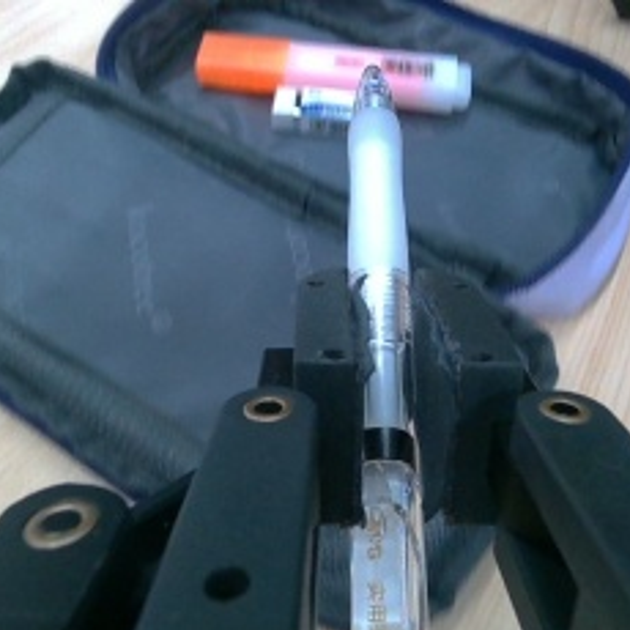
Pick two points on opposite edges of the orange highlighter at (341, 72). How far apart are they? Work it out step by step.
Actual span ≈ 11.7 cm
Opposite edges: (198, 58), (468, 86)
Span in pixels = sqrt((468 - 198)^2 + (86 - 58)^2) = 271 px
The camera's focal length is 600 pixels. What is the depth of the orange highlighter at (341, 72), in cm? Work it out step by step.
Depth = focal length * actual span / span in pixels = 600 * 11.7 / 271 = 25.9 cm
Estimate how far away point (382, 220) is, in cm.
12.7
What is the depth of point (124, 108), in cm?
20.8
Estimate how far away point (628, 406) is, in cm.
20.3
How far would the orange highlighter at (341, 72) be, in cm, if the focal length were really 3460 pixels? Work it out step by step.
Depth = focal length * actual span / span in pixels = 3460 * 11.7 / 271 = 149.4 cm
